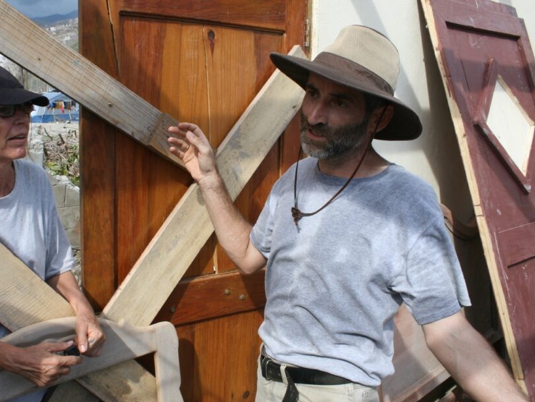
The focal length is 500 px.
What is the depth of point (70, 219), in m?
5.863
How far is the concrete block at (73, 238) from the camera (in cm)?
570.7
